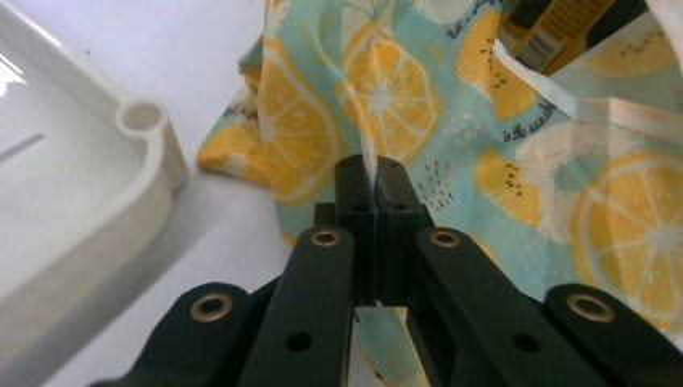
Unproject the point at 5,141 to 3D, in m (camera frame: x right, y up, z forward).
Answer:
(-0.137, 0.022, 0.142)

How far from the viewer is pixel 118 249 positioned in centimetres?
11.7

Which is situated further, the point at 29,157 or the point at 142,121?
the point at 29,157

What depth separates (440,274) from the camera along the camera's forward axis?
0.065 meters

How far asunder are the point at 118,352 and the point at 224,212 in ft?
0.201

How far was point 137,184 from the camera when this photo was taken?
0.106m

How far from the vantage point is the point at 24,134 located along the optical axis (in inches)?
5.70

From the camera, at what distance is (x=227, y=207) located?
0.150 meters

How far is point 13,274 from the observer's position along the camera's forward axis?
0.293 ft

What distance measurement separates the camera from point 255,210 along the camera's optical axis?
0.496ft

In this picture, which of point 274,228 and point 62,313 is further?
point 274,228

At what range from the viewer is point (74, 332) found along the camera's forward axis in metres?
0.118

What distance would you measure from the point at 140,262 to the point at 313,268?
97 mm

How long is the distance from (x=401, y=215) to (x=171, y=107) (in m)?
0.136

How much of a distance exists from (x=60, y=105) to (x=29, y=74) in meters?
0.023

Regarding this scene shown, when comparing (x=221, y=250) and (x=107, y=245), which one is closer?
(x=107, y=245)

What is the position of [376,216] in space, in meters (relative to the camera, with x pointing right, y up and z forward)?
(0.008, -0.006, 0.086)
